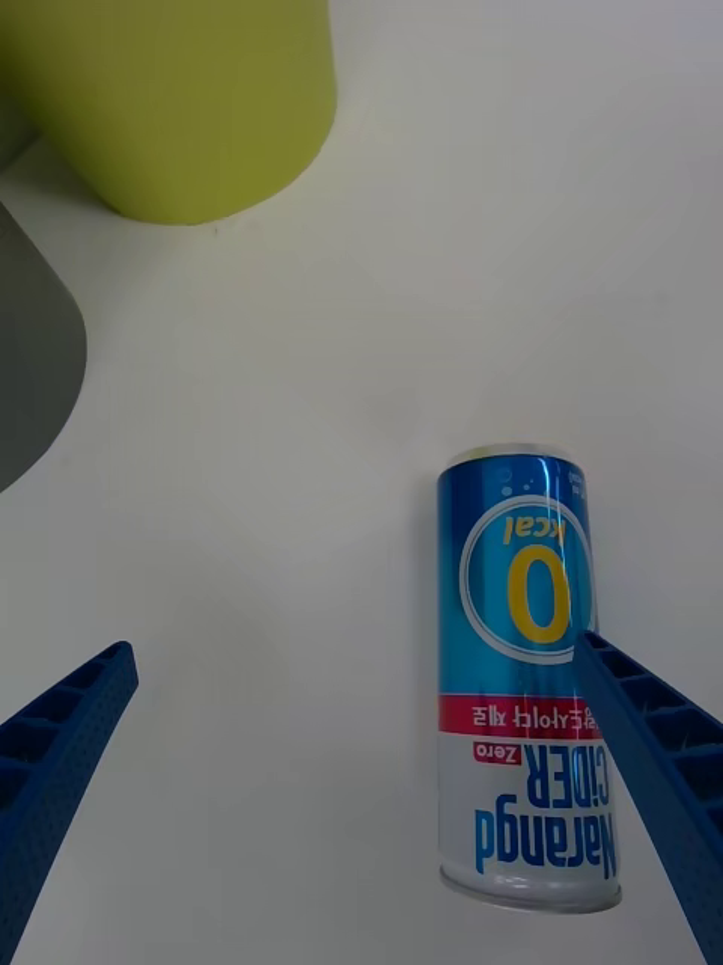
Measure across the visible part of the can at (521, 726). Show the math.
Physical size ≈ 12.9 cm
Endpoints: (505, 447), (532, 908)
Size in the image = √((532 − 505)² + (908 − 447)²) = 462 px
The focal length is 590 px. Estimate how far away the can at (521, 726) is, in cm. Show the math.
Distance from the camera = focal length × physical size ÷ size in the image = 590 × 12.9 ÷ 462 = 16.5 cm
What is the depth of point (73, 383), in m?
0.289
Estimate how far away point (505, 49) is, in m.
0.318
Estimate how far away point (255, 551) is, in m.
0.251
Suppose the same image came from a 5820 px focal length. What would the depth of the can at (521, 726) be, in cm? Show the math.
Distance from the camera = focal length × physical size ÷ size in the image = 5820 × 12.9 ÷ 462 = 162.5 cm
